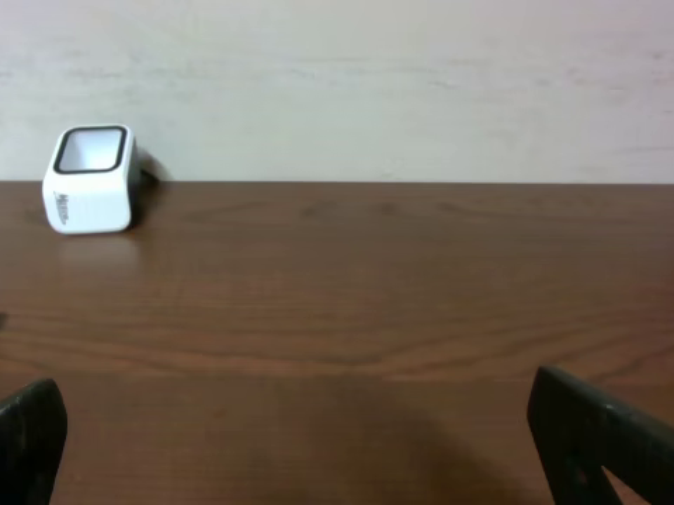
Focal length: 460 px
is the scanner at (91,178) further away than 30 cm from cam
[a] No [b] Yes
b
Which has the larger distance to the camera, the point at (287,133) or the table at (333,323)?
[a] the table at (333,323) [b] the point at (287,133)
b
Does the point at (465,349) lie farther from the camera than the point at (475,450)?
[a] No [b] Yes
b
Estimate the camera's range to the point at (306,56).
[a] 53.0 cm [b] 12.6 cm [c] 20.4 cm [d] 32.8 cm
a
